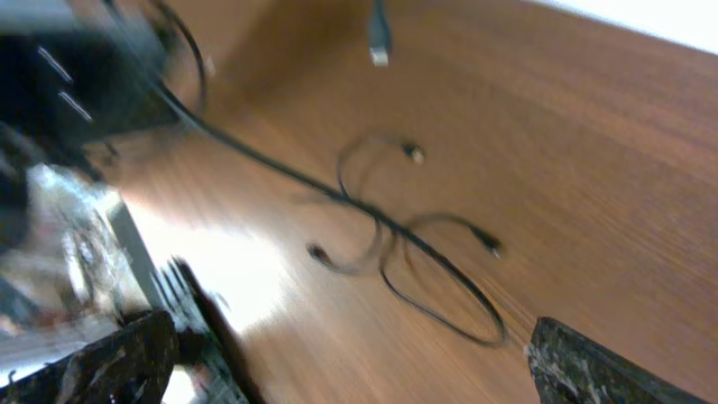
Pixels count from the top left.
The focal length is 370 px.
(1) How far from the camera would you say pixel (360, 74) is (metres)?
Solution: 0.678 meters.
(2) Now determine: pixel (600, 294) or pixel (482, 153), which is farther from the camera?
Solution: Pixel (482, 153).
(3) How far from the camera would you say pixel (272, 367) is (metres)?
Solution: 0.545 meters.
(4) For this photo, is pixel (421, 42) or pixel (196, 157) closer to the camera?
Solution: Pixel (421, 42).
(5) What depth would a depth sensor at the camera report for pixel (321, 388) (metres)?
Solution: 0.502 meters.
